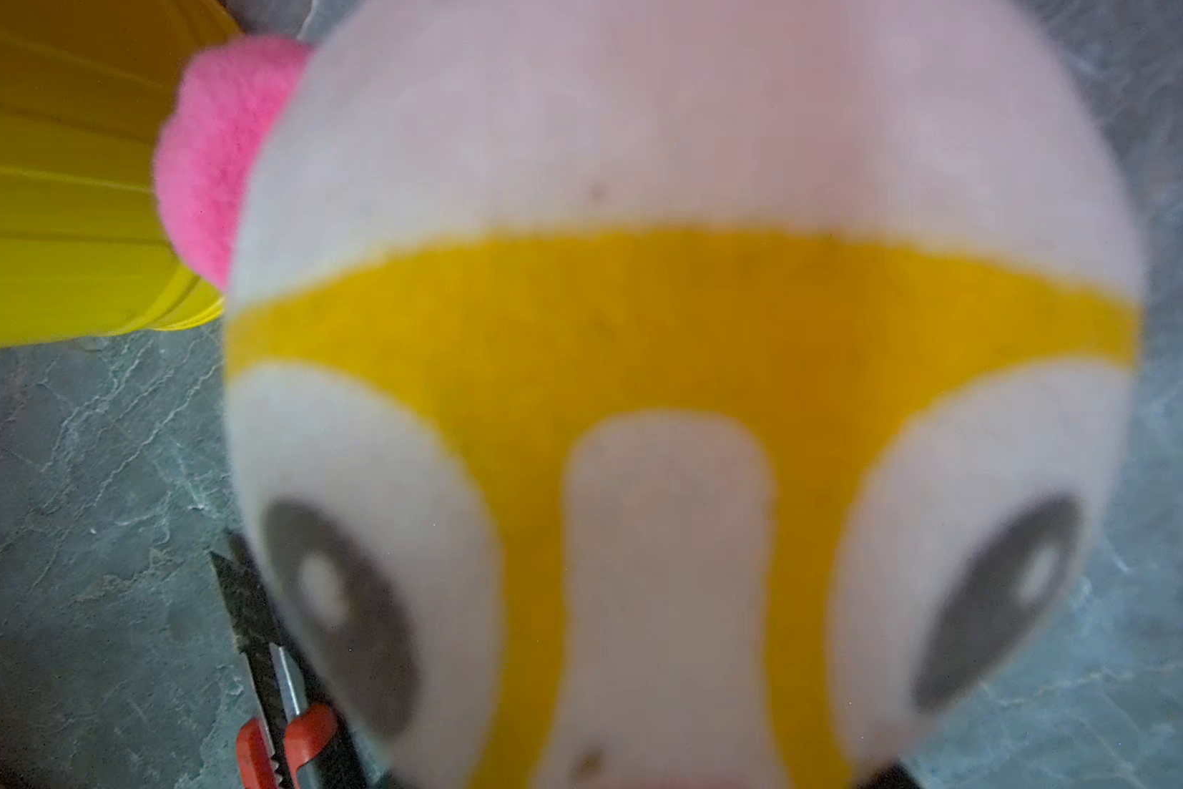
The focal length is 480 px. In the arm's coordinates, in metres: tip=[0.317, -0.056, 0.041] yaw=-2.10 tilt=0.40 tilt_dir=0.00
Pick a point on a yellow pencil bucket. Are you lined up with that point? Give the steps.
Yellow pencil bucket: at (85, 24)
Going straight down, the gripper lands at: (658, 540)
Gap right in the image: about -0.102 m
Gap up in the image: about 0.106 m
Image right, in the arm's axes = (cos(yaw), sin(yaw)) = (cos(-2.10), sin(-2.10)) = (-0.505, -0.863)
Image up, in the arm's axes = (-sin(yaw), cos(yaw)) = (0.863, -0.505)
Move = gap right * image right + gap up * image up = -0.102 * (-0.505, -0.863) + 0.106 * (0.863, -0.505) = (0.143, 0.034) m
New position = tip + move = (0.317, -0.056) + (0.143, 0.034) = (0.460, -0.022) m
Length of the move = sqrt(0.143^2 + 0.034^2) = 0.147 m
Lined up (within 0.02 m)? 0.147 >= 0.02, so no
